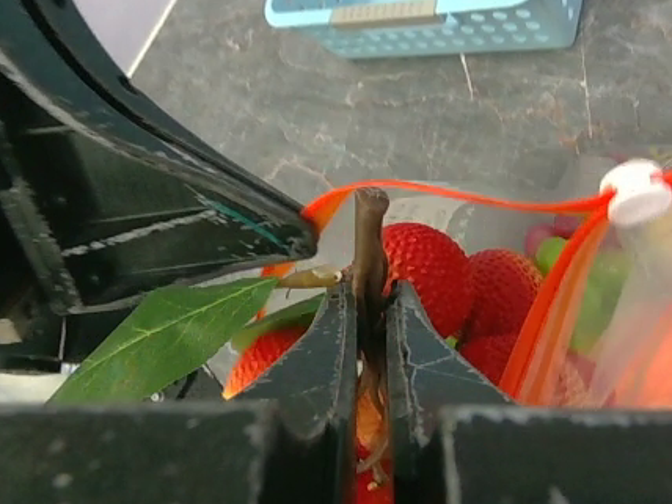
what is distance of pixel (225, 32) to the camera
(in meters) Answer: 0.596
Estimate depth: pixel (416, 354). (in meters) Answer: 0.098
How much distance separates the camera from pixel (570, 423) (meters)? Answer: 0.033
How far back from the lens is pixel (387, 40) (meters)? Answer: 0.424
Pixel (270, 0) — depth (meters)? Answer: 0.426
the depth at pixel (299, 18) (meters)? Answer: 0.407
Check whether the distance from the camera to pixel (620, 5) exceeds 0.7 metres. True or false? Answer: false
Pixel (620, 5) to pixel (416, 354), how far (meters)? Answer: 0.353
